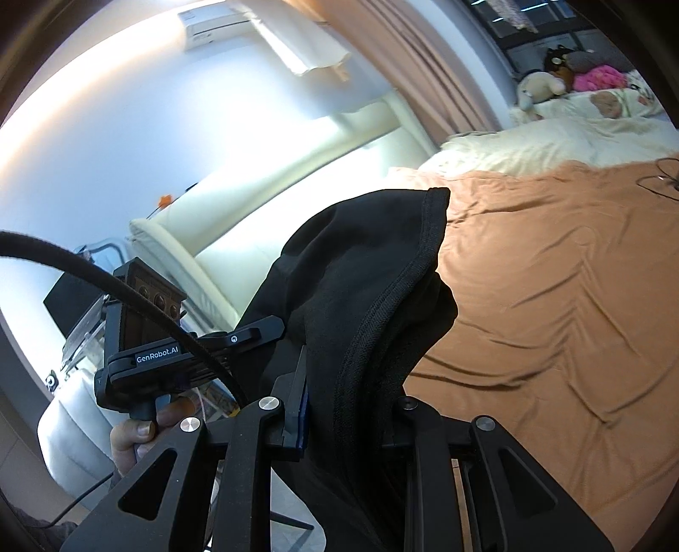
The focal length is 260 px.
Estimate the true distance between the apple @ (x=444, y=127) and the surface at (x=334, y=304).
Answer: I can't spot any apple.
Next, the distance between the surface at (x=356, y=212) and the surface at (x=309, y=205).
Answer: Around 111.4 centimeters, point to point.
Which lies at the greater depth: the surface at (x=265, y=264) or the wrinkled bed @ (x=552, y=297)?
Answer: The surface at (x=265, y=264) lies farther out.
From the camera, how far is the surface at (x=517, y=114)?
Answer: 102.6 centimeters or so.
